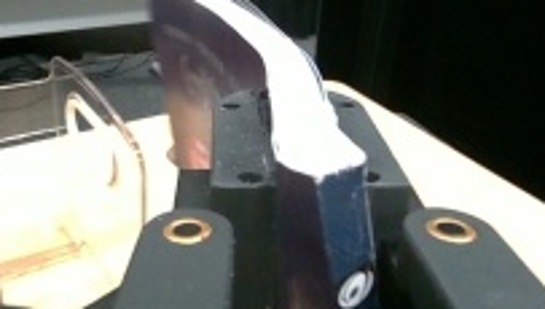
Q: depth from camera for the spot at pixel x=401, y=20
(in cm)
A: The depth is 162.3 centimetres.
Q: At what distance from the camera does the spot at pixel x=447, y=165 appear? (in cm)
A: The spot at pixel x=447, y=165 sits about 60.0 centimetres away.
Q: Is the spot at pixel x=124, y=299 farther from the camera than the spot at pixel x=307, y=41? (Y/N)
A: N.
Q: What distance is the spot at pixel x=484, y=192 from the camera at? (in cm)
A: The camera is 56.2 centimetres from the spot at pixel x=484, y=192.
Q: So how far away from us is the spot at pixel x=130, y=202 in this picture? (in cm)
A: I'd estimate 32.3 centimetres.
Q: Find the distance between the spot at pixel x=503, y=36 and the camera. (in cm)
A: I'd estimate 144.7 centimetres.
